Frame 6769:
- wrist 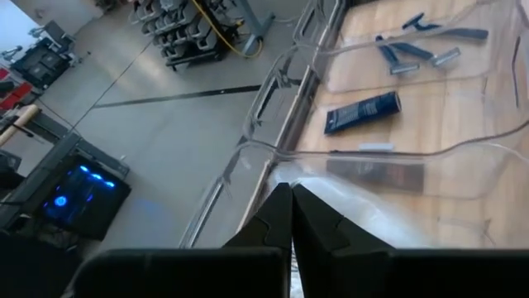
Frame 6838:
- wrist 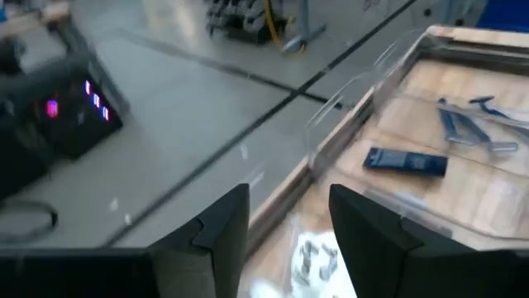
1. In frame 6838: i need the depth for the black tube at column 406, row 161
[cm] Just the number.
36.2
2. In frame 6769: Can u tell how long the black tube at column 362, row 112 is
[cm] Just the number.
10.4
